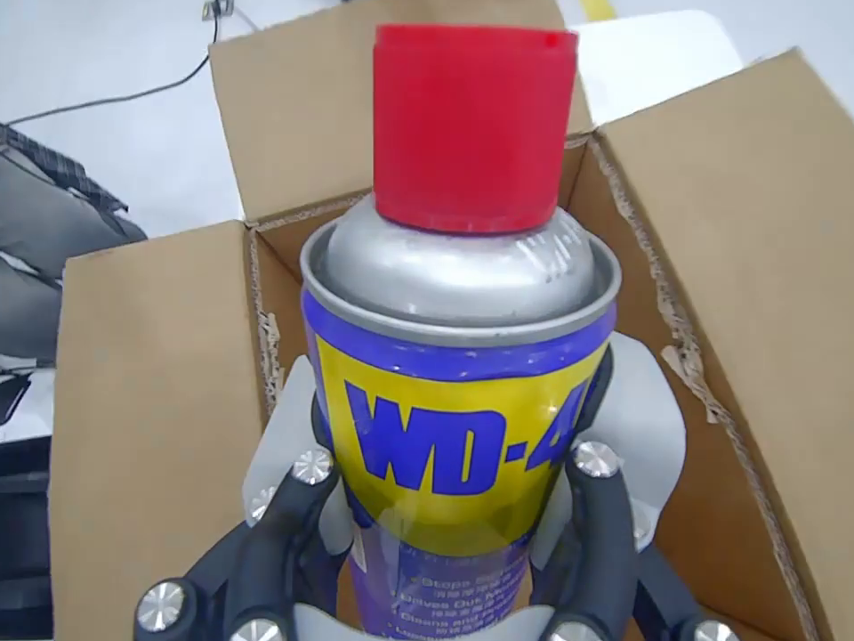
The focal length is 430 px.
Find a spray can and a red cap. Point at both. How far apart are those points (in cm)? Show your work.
Spray can: at (460, 306), depth ≈ 6.9 cm
Red cap: at (471, 107), depth ≈ 6.1 cm
Offset in the image plane ≈ 2.9 cm
Depth offset = 6.9 − 6.1 = 0.8 cm
Total distance = √(offset in the image plane² + depth offset²) = √(2.9² + 0.8²) = 3.0 cm
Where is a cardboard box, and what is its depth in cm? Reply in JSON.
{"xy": [843, 512], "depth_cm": 17.4}
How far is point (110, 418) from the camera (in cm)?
22.5
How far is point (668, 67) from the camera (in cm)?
45.8
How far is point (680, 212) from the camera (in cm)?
22.7
